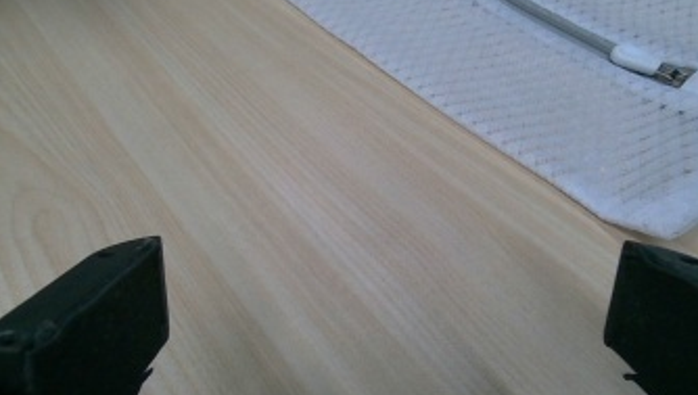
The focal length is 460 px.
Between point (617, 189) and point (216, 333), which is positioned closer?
point (216, 333)

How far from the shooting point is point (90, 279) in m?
0.071

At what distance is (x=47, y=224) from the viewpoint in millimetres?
148

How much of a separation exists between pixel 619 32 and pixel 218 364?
0.716 ft

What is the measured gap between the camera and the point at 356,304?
0.132m

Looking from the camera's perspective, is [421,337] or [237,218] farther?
[237,218]

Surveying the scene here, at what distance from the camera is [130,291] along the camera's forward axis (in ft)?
0.247

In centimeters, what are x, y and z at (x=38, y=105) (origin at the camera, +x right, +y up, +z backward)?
(-12.5, 3.7, -18.2)

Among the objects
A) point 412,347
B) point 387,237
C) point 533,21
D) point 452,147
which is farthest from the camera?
point 533,21

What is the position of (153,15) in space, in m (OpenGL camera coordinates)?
(-0.094, 0.087, -0.219)

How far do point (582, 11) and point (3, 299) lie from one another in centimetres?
26.1

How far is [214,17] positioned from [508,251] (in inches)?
6.74

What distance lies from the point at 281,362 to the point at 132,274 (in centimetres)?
5.9

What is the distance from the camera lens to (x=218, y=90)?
0.614ft

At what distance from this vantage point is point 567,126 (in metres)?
0.175

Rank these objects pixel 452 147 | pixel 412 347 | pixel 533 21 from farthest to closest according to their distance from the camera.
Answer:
pixel 533 21 > pixel 452 147 > pixel 412 347

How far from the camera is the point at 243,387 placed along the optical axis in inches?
4.64

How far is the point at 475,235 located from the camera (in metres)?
0.147

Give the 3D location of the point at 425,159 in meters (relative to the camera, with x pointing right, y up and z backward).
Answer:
(0.028, 0.013, -0.166)

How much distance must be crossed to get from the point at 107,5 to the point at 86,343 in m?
0.214

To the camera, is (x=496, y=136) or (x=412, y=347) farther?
(x=496, y=136)

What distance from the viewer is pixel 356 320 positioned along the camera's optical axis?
5.09 inches

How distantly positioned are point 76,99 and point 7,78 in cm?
3.7
